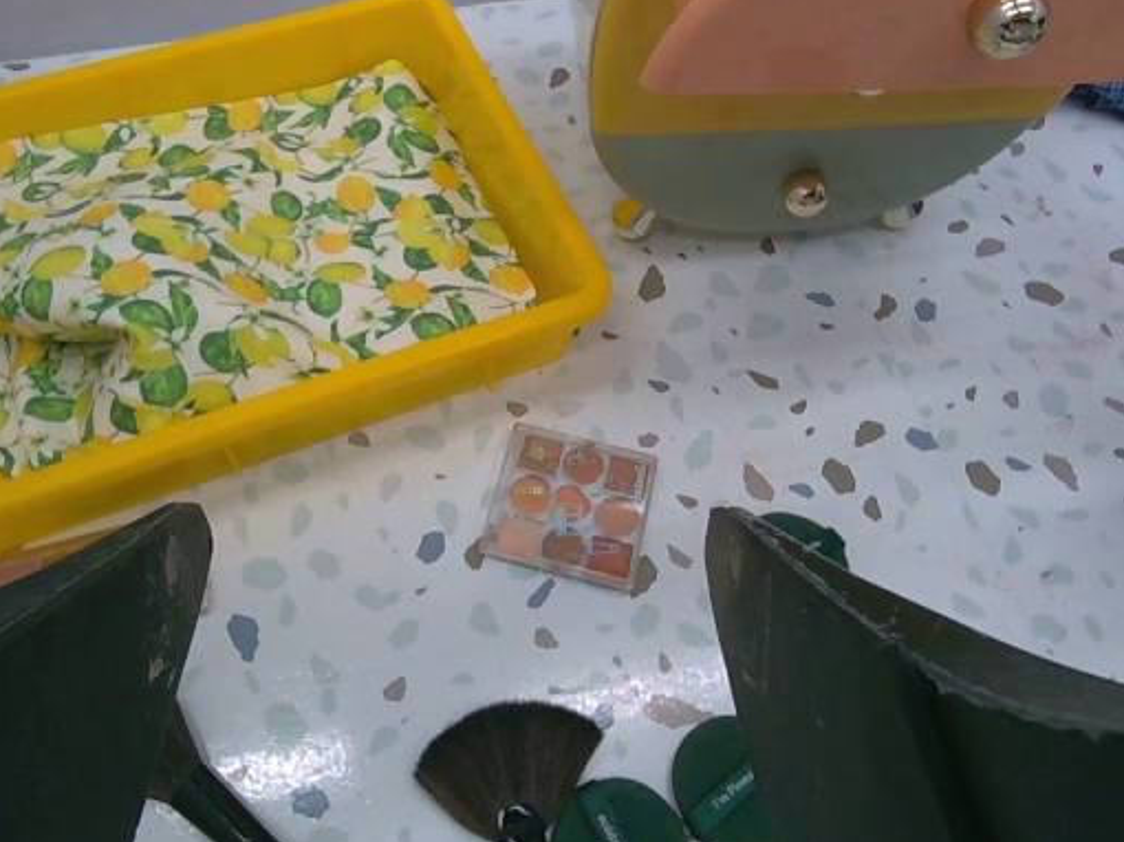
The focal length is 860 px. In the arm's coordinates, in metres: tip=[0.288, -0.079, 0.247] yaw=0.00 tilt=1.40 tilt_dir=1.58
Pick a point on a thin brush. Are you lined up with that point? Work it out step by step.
Thin brush: pixel (501, 772)
Where the gripper would land if lowered vertically: (477, 747)
Gap right in the image ≈ 0.009 m
Gap up in the image ≈ -0.010 m
Image right, in the arm's axes = (cos(yaw), sin(yaw)) = (cos(0.00), sin(0.00)) = (1.000, 0.000)
Image up, in the arm's axes = (-sin(yaw), cos(yaw)) = (0.000, 1.000)
Move = gap right × image right + gap up × image up = 0.009 × (1.000, 0.000) + (-0.010) × (0.000, 1.000) = (0.009, -0.010) m
New position = tip + move = (0.288, -0.079) + (0.009, -0.010) = (0.297, -0.089) m
Length of the move = √(0.009² + (-0.010)²) = 0.013 m
Lined up (within 0.02 m)? 0.013 < 0.02, so yes
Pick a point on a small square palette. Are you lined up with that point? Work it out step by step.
Small square palette: pixel (569, 503)
Where the gripper would land if lowered vertically: (477, 747)
Gap right in the image ≈ 0.040 m
Gap up in the image ≈ 0.104 m
Image right, in the arm's axes = (cos(yaw), sin(yaw)) = (cos(0.00), sin(0.00)) = (1.000, 0.000)
Image up, in the arm's axes = (-sin(yaw), cos(yaw)) = (0.000, 1.000)
Move = gap right × image right + gap up × image up = 0.040 × (1.000, 0.000) + 0.104 × (0.000, 1.000) = (0.040, 0.104) m
New position = tip + move = (0.288, -0.079) + (0.040, 0.104) = (0.328, 0.025) m
Length of the move = √(0.040² + 0.104²) = 0.111 m
Lined up (within 0.02 m)? 0.111 ≥ 0.02, so no
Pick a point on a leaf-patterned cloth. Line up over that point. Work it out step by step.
Leaf-patterned cloth: pixel (100, 283)
Where the gripper would land if lowered vertically: (477, 747)
Gap right in the image ≈ -0.167 m
Gap up in the image ≈ 0.177 m
Image right, in the arm's axes = (cos(yaw), sin(yaw)) = (cos(0.00), sin(0.00)) = (1.000, 0.000)
Image up, in the arm's axes = (-sin(yaw), cos(yaw)) = (0.000, 1.000)
Move = gap right × image right + gap up × image up = -0.167 × (1.000, 0.000) + 0.177 × (0.000, 1.000) = (-0.167, 0.177) m
New position = tip + move = (0.288, -0.079) + (-0.167, 0.177) = (0.121, 0.098) m
Length of the move = √((-0.167)² + 0.177²) = 0.243 m
Lined up to begin with (within 0.02 m)? 0.243 ≥ 0.02, so no
